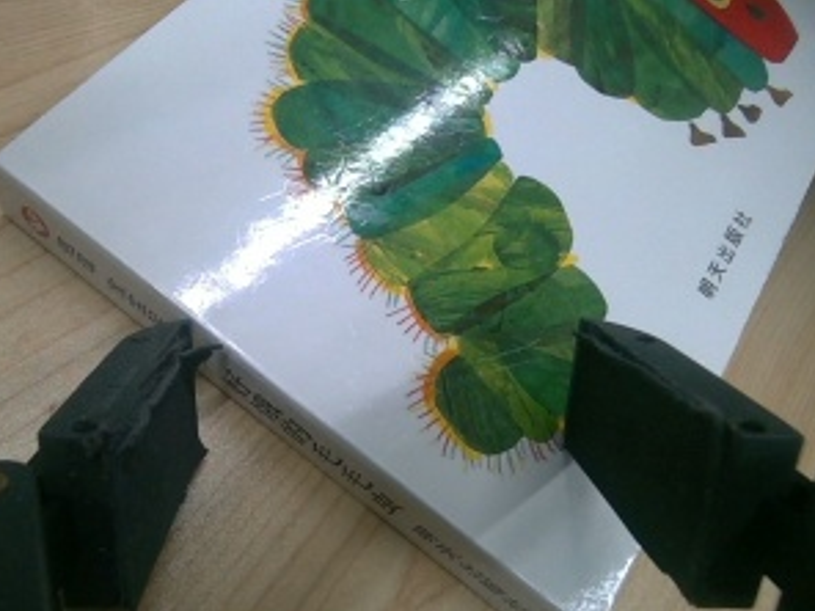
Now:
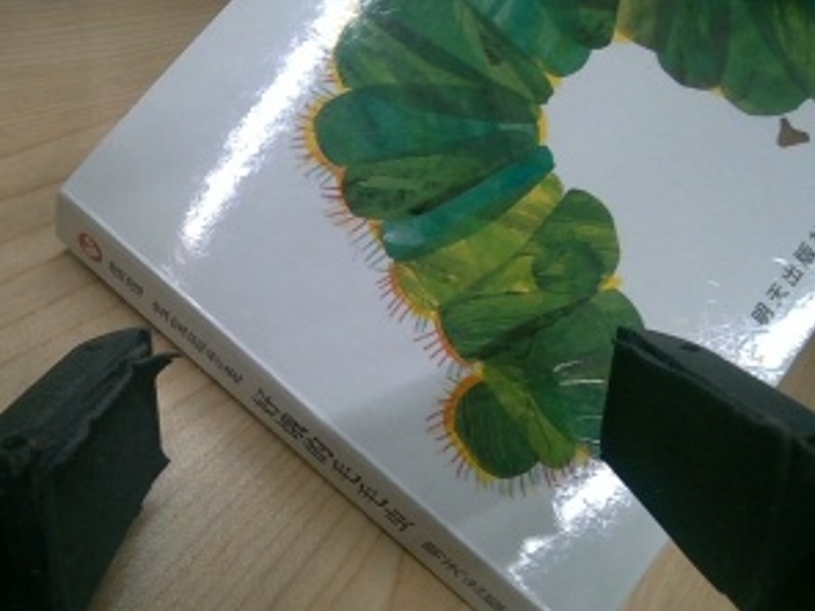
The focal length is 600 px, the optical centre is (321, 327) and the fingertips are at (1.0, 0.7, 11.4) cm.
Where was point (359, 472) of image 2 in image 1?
[339, 455]
